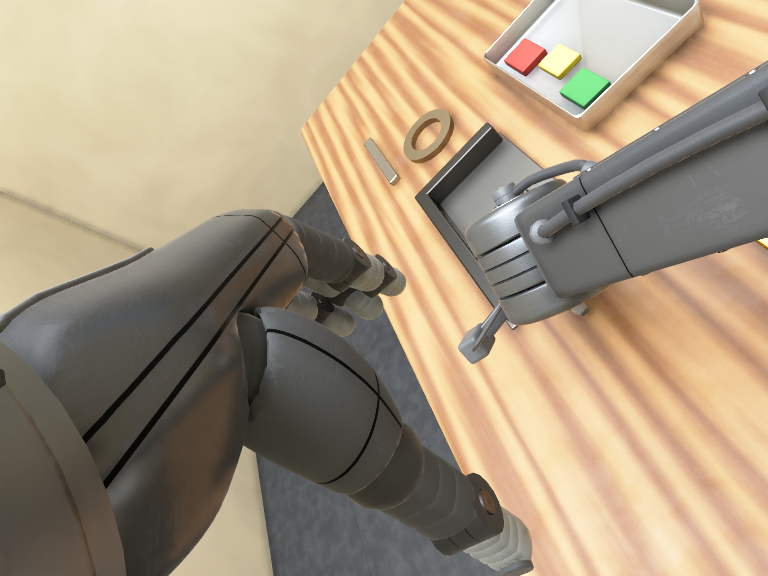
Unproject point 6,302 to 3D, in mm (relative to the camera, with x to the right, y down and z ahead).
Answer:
(-1403, 54, 1709)

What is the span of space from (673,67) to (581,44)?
0.421ft

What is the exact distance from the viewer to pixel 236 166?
234.3 cm

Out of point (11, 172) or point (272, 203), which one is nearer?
point (11, 172)

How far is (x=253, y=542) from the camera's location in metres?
1.743

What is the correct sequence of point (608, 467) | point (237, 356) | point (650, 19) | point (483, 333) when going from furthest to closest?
point (650, 19) → point (608, 467) → point (483, 333) → point (237, 356)

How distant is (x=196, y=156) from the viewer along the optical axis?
2245 millimetres

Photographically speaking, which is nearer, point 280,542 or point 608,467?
point 608,467

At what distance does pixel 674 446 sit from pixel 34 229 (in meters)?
2.488

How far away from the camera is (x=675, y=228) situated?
175mm

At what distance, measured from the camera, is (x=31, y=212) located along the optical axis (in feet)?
6.907

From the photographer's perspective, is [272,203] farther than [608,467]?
Yes

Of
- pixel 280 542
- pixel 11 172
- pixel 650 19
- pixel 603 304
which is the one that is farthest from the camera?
pixel 11 172

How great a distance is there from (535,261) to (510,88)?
1.526 ft

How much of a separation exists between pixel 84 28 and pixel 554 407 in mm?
2200

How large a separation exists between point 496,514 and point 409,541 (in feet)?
4.805

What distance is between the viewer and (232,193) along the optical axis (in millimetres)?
2433

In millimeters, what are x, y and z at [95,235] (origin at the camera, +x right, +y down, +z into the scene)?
(-1444, -263, 2301)

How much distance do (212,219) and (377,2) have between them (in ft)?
7.639

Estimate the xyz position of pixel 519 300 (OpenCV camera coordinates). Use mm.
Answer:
(76, 7, 259)

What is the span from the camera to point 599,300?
0.433m

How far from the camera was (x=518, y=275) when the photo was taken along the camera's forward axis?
255 mm

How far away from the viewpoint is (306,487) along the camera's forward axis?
176.2 centimetres
